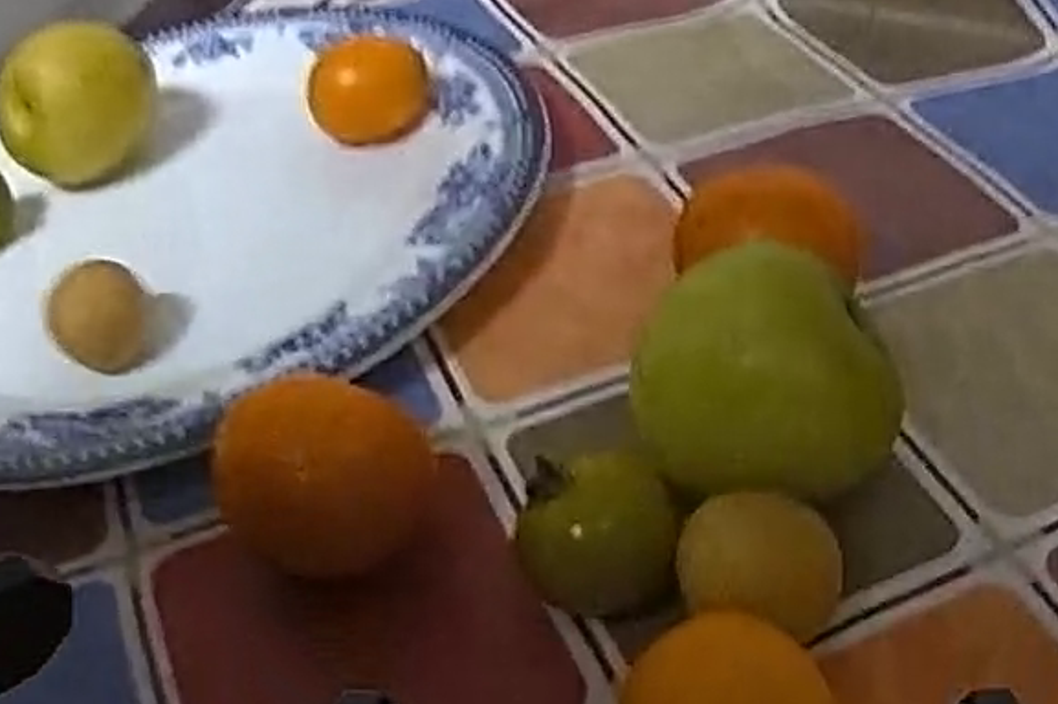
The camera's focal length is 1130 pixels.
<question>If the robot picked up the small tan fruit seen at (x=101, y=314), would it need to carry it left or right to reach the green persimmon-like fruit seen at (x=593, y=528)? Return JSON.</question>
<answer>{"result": "right"}</answer>
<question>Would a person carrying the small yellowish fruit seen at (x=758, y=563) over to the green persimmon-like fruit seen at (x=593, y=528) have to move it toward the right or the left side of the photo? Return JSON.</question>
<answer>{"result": "left"}</answer>
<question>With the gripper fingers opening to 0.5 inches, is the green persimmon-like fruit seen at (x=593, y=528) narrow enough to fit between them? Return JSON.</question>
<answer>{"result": false}</answer>
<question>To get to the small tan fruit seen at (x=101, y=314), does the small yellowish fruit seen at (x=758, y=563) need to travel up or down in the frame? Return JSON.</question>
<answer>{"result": "up"}</answer>
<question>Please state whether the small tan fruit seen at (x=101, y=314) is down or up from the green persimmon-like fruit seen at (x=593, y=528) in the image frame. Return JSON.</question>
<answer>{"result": "up"}</answer>
